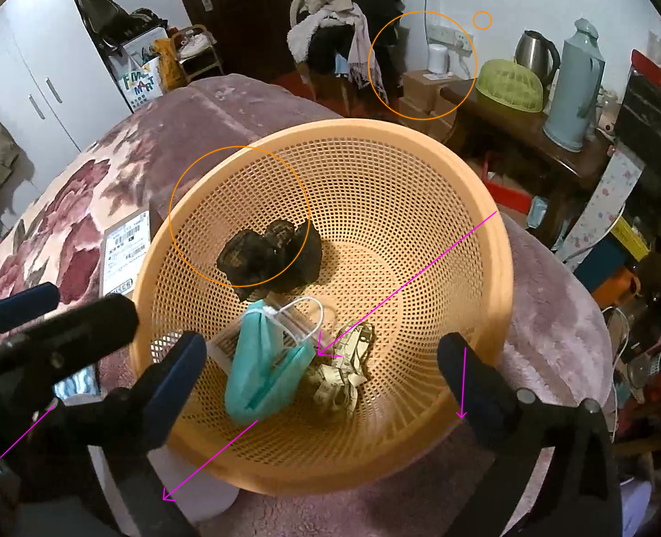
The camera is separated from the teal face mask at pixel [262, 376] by 6 in.
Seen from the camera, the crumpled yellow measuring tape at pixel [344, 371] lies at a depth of 8 in.
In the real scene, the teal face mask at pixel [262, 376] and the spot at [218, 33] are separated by 89 in, point to point.
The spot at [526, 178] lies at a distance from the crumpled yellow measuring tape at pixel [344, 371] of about 41 in.
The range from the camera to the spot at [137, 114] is 31 in.
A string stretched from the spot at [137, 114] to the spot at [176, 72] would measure 25 in.
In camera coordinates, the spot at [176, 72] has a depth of 44 in.
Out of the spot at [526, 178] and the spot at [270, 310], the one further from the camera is the spot at [526, 178].
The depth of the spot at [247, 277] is 9 in.
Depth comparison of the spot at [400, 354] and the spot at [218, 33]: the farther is the spot at [218, 33].
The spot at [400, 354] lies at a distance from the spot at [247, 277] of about 5 in.
